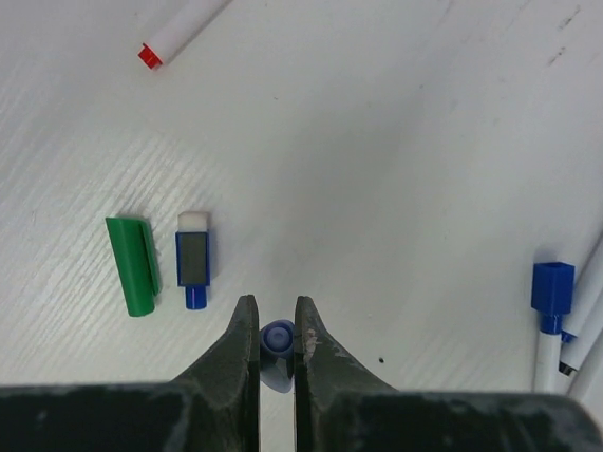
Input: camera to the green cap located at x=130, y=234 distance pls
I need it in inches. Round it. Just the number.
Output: 6
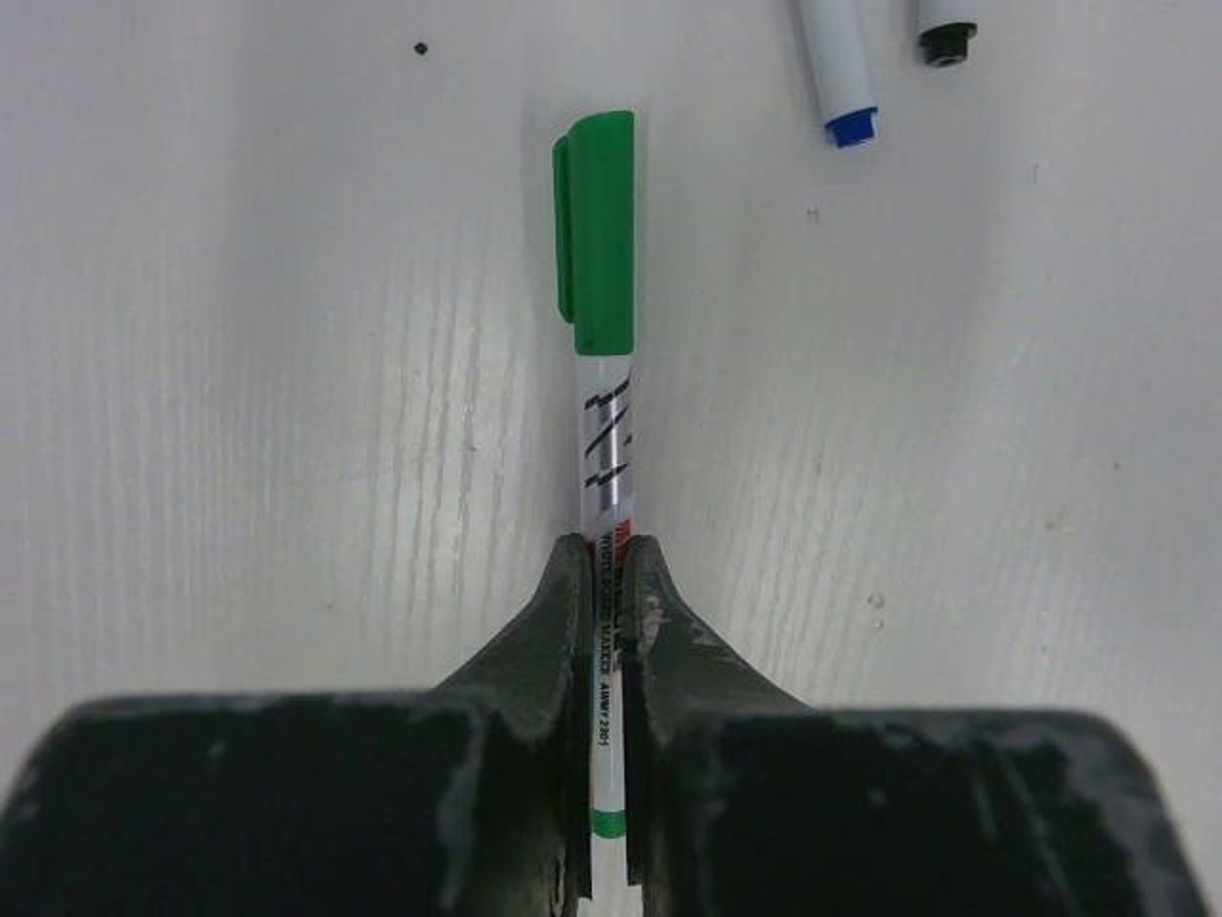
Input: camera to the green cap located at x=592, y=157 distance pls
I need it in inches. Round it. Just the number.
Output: 5
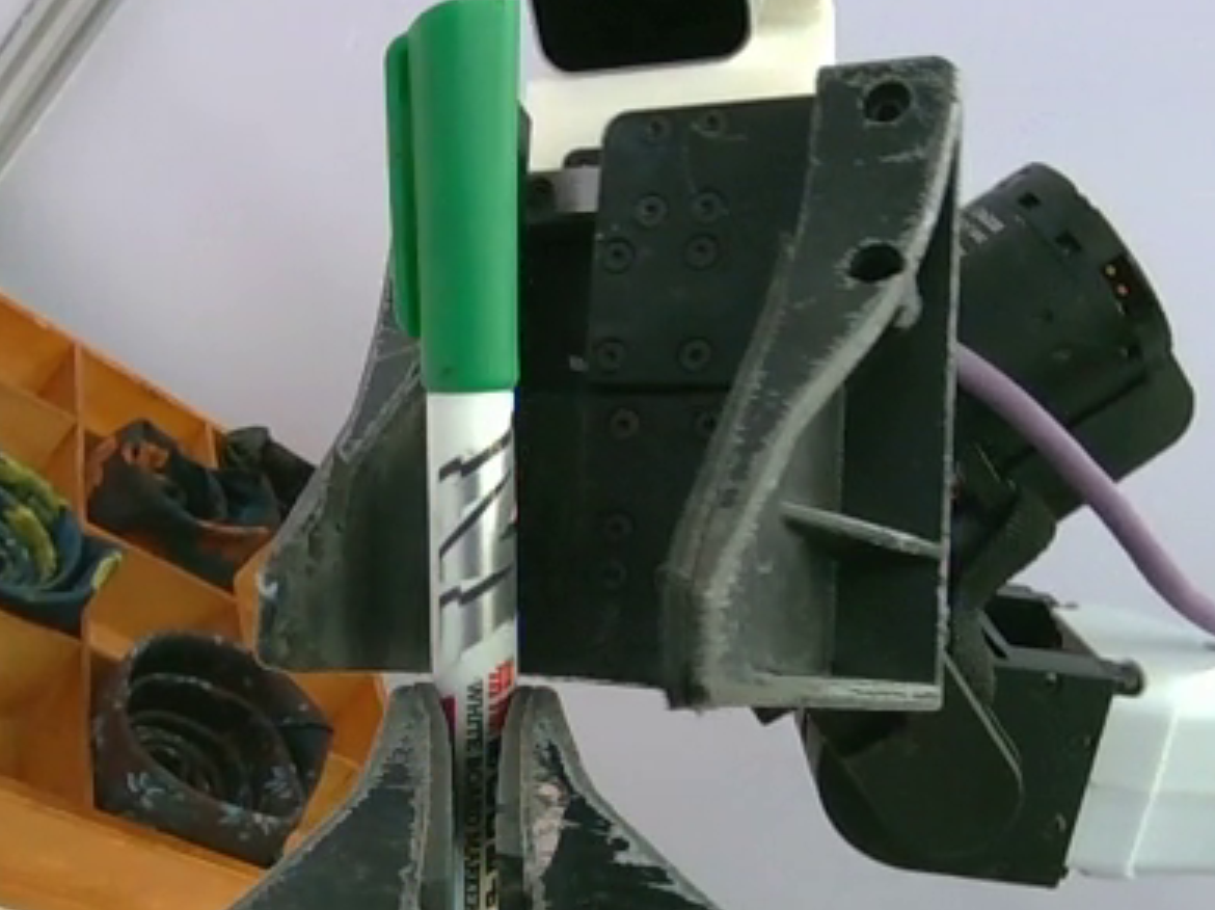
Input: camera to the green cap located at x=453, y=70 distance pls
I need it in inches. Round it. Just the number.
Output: 5
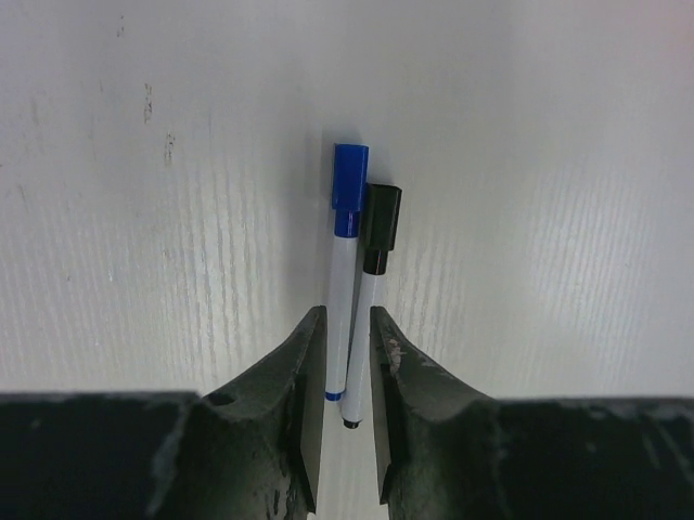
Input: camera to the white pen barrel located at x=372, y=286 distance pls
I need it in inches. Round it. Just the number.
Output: 7
